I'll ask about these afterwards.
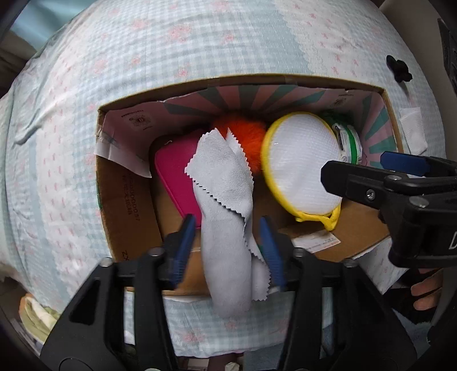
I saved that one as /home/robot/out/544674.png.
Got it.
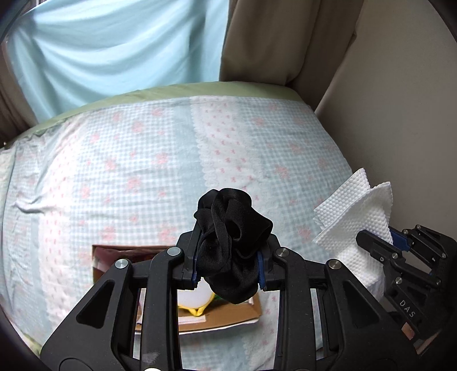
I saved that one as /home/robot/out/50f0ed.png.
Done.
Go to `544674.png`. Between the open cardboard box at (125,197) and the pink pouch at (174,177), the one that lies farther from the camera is the pink pouch.
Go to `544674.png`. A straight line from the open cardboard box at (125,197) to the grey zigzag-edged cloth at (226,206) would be 11 centimetres long.
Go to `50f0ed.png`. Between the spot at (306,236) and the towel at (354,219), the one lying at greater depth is the spot at (306,236).
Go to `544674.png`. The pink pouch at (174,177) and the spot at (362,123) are 26 centimetres apart.
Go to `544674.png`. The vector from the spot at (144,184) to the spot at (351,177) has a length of 21 centimetres.
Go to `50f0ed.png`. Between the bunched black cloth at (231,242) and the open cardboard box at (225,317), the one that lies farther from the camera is the open cardboard box.
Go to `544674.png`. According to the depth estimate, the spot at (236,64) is 24 centimetres from the camera.
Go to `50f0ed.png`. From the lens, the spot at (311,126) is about 70 centimetres away.
